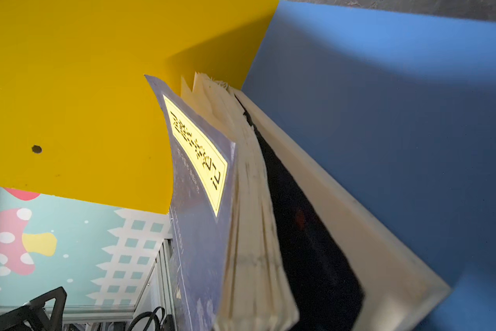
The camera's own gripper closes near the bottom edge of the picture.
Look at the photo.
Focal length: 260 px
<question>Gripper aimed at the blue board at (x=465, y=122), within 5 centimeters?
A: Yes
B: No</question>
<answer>B</answer>
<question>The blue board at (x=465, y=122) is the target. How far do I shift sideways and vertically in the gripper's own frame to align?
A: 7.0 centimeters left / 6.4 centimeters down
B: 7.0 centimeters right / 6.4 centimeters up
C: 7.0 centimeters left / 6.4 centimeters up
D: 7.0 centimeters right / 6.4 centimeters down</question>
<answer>B</answer>
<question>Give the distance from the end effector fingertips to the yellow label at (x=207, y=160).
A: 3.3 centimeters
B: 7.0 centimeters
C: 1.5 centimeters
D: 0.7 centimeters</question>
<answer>B</answer>
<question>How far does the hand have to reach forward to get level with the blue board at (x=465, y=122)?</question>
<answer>1.8 centimeters</answer>
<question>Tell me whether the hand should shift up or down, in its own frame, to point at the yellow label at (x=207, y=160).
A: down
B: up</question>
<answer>B</answer>
